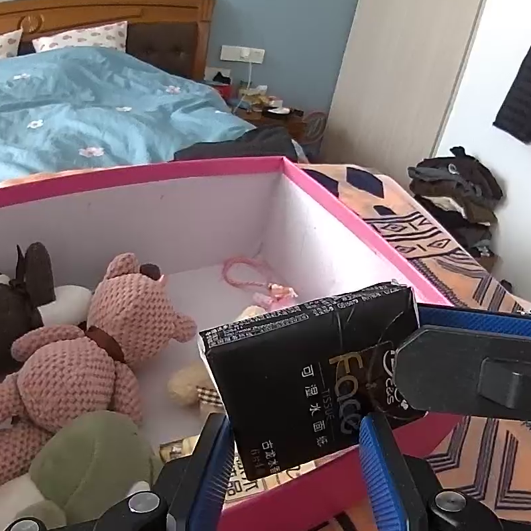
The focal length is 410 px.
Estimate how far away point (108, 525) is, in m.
0.07
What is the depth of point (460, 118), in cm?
153.2
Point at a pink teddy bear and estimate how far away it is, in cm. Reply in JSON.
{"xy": [62, 370], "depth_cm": 17.9}
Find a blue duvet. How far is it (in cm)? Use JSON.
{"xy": [15, 129], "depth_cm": 81.6}
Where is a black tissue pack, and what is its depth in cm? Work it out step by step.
Location: (311, 375)
Edges: (302, 303), (344, 448)
Span in the image = √((344 − 302)² + (448 − 303)²) = 151 px
Physical span ≈ 4.7 cm
Distance from the camera = focal length × physical span / span in the image = 410 × 4.7 / 151 = 12.8 cm
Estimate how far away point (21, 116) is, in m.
0.87
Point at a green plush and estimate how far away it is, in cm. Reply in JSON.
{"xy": [82, 462], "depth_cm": 14.9}
